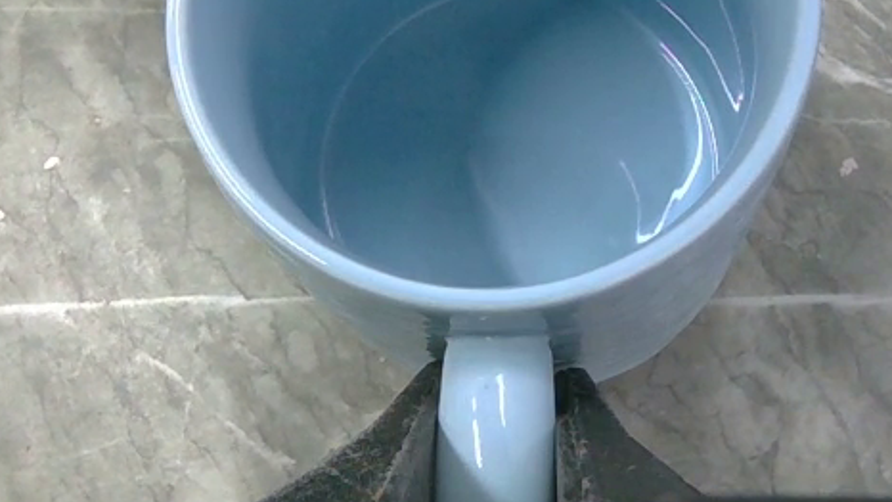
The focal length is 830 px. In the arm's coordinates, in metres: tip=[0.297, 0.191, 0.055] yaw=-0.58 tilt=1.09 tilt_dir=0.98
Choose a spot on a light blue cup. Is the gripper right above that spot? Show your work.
Light blue cup: at (494, 12)
Spot straight below the gripper: (509, 390)
Offset right in the picture ≈ -0.004 m
Offset up in the picture ≈ 0.081 m
Picture right, in the arm's axes = (cos(yaw), sin(yaw)) = (cos(-0.58), sin(-0.58)) = (0.836, -0.548)
Picture up, in the arm's axes = (-sin(yaw), cos(yaw)) = (0.548, 0.836)
Move = offset right × picture right + offset up × picture up = -0.004 × (0.836, -0.548) + 0.081 × (0.548, 0.836) = (0.041, 0.070) m
Target = tip + move = (0.297, 0.191) + (0.041, 0.070) = (0.338, 0.261) m
Length of the move = √(0.041² + 0.070²) = 0.081 m
Lined up (within 0.02 m)? 0.081 ≥ 0.02, so no
